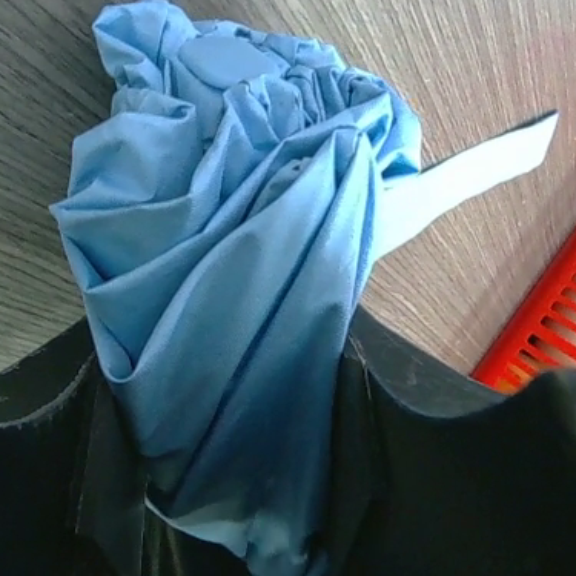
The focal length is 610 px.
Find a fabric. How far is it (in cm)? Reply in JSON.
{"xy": [243, 186], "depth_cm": 9.3}
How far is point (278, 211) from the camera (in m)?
0.089
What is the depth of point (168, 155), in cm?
9.5
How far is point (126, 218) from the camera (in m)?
0.093
